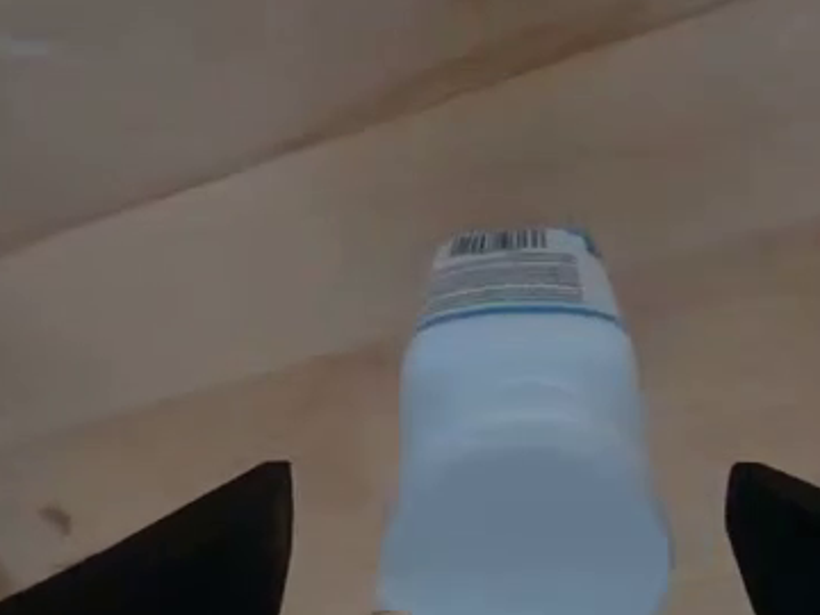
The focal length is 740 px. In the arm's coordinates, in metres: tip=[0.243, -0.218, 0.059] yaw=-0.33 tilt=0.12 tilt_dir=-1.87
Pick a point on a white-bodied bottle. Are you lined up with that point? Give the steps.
White-bodied bottle: at (522, 468)
Where the gripper would land: (521, 499)
Offset right in the picture ≈ -0.001 m
Offset up in the picture ≈ 0.011 m
Picture right, in the arm's axes = (cos(yaw), sin(yaw)) = (cos(-0.33), sin(-0.33)) = (0.946, -0.324)
Picture up, in the arm's axes = (-sin(yaw), cos(yaw)) = (0.324, 0.946)
Move = offset right × picture right + offset up × picture up = -0.001 × (0.946, -0.324) + 0.011 × (0.324, 0.946) = (0.003, 0.011) m
Target = tip + move = (0.243, -0.218) + (0.003, 0.011) = (0.246, -0.207) m
Length of the move = √(0.003² + 0.011²) = 0.011 m
Lined up (within 0.02 m)? 0.011 < 0.02, so yes
